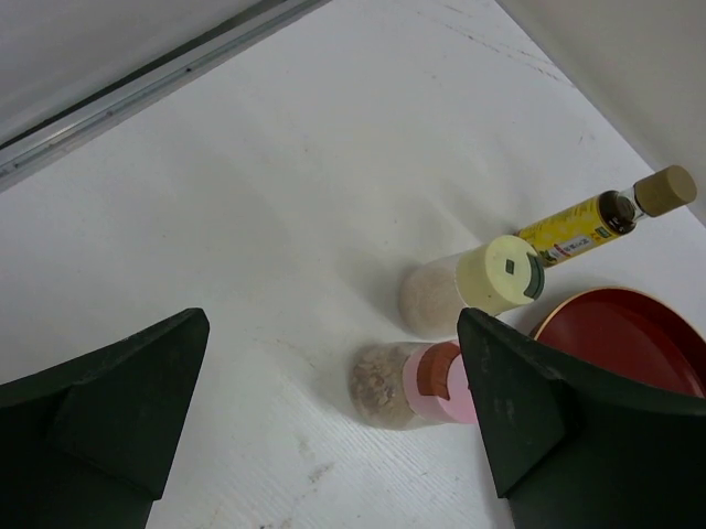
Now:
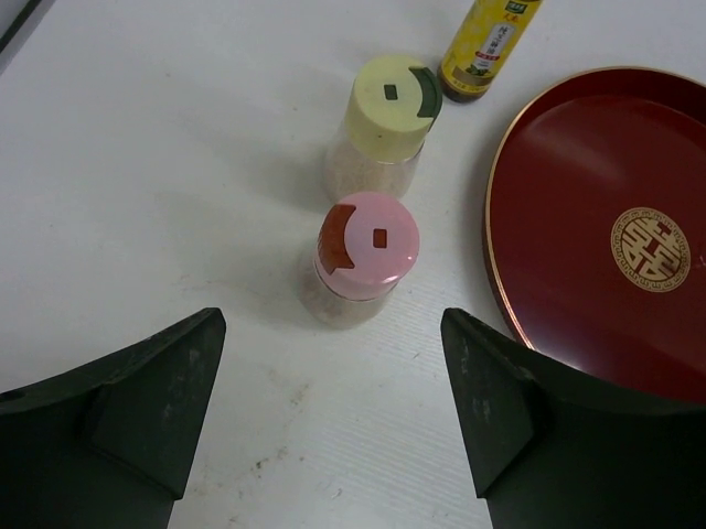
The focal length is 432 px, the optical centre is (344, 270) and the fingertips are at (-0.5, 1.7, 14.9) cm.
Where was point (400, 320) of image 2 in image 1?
[422, 437]
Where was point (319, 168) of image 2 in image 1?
[400, 278]
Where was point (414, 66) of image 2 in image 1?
[530, 252]
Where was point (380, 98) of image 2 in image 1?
[501, 268]
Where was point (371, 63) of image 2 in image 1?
[501, 238]
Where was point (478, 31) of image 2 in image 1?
[564, 232]
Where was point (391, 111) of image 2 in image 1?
[506, 282]
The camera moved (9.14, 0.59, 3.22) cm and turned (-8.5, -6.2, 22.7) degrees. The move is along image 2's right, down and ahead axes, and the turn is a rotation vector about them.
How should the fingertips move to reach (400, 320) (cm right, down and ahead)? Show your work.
In image 1: (422, 437)
Lens distortion: small
Corrected for the turn = (422, 437) rotated by (8.5, 6.2, -22.7) degrees = (513, 321)
Parallax in x = 513 - 400 = 113 px
Pixels from centre = 513 - 344 = 169 px
Depth = (focal length * move right - pixels from centre * move ahead) / parallax = (432 * 9.14 - 169 * 3.22) / 113 = (3948.48 - 544.18) / 113 = 3404.3 / 113 = 30.1 cm
Right of the camera = (x - centre x) * depth / focal length = (400 - 344) * 30.1 / 432 = 3.9 cm
Down from the camera = (y - centre y) * depth / focal length = (320 - 270) * 30.1 / 432 = 3.5 cm
From the fingertips = (right, down, depth) - fingertips = (3.9, 3.5, 30.1) - (-0.5, 1.7, 14.9) = (4.4, 1.8, 15.2) cm
If I closed now, would that point be between the fingertips? no
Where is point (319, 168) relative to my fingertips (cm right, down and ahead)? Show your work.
In image 1: (400, 278)
Lens distortion: small
Corrected for the turn = (400, 278) rotated by (8.5, 6.2, -22.7) degrees = (434, 182)
Parallax in x = 434 - 319 = 115 px
Pixels from centre = 434 - 344 = 90 px
Depth = (focal length * move right - pixels from centre * move ahead) / parallax = (432 * 9.14 - 90 * 3.22) / 115 = (3948.48 - 289.8) / 115 = 3658.68 / 115 = 31.8 cm
Right of the camera = (x - centre x) * depth / focal length = (319 - 344) * 31.8 / 432 = -1.8 cm
Down from the camera = (y - centre y) * depth / focal length = (168 - 270) * 31.8 / 432 = -7.5 cm
From the fingertips = (right, down, depth) - fingertips = (-1.8, -7.5, 31.8) - (-0.5, 1.7, 14.9) = (-1.3, -9.2, 16.9) cm
If I closed now, would that point be between the fingertips? no
